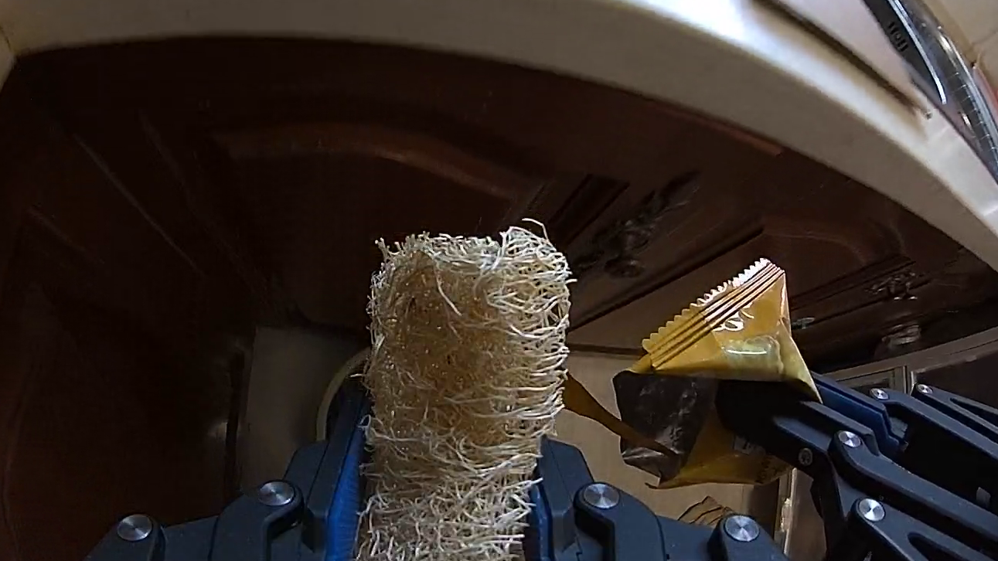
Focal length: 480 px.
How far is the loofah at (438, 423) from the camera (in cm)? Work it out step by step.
Actual size ~ 3.6 cm
Edges: (371, 419), (551, 430)
Size in the image = sqrt((551 - 371)**2 + (430 - 419)**2) = 180 px
Depth = focal length * actual size / size in the image = 480 * 3.6 / 180 = 9.6 cm
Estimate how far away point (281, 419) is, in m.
0.764
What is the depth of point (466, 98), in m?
0.184
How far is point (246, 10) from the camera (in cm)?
12.6
